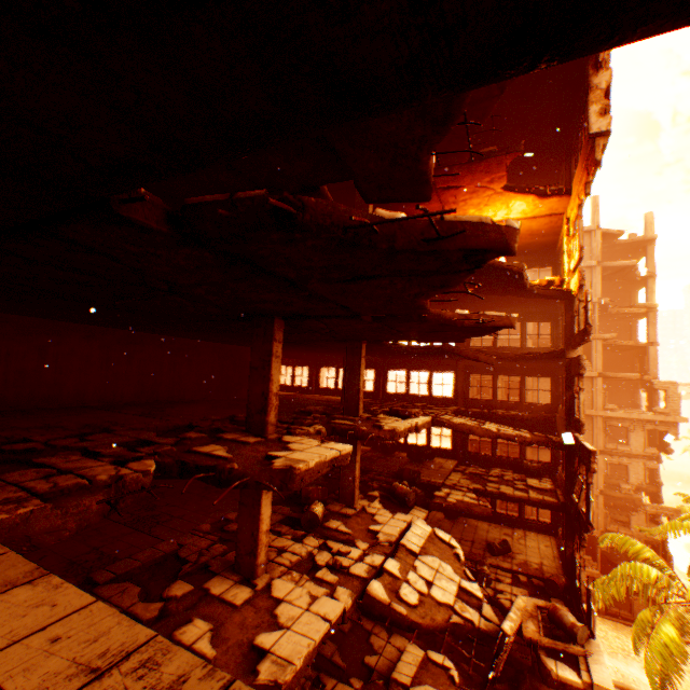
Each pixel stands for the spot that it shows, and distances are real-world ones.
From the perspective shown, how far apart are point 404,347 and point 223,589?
10796mm

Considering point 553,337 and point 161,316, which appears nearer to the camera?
point 161,316

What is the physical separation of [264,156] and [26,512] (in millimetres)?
6619

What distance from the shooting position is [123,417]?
30.3 ft

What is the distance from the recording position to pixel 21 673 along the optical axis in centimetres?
160

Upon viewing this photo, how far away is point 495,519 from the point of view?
61.3 ft

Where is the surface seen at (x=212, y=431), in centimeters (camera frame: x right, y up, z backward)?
(-305, -200, -796)

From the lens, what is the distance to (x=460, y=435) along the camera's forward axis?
64.6ft

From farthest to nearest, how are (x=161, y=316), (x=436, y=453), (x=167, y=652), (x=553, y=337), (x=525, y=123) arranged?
(x=436, y=453), (x=553, y=337), (x=525, y=123), (x=161, y=316), (x=167, y=652)

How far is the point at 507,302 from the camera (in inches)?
704

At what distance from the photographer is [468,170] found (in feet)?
38.8

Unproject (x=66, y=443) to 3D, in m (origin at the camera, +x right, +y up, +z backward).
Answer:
(-4.73, -1.67, -5.86)

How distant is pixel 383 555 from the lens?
8.66 meters

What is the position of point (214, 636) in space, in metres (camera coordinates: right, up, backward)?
(-2.19, -4.87, -5.76)

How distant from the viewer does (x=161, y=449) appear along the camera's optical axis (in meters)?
5.77

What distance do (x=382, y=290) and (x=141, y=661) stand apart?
4.19 m

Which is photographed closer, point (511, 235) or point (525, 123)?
point (511, 235)

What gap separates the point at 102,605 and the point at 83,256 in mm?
3493

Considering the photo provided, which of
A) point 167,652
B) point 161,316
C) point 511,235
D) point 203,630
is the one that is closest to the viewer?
point 167,652

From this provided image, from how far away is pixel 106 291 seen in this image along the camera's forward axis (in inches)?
239

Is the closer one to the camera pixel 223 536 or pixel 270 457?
pixel 270 457

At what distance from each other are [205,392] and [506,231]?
15.1m

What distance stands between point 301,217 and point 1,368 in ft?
36.9
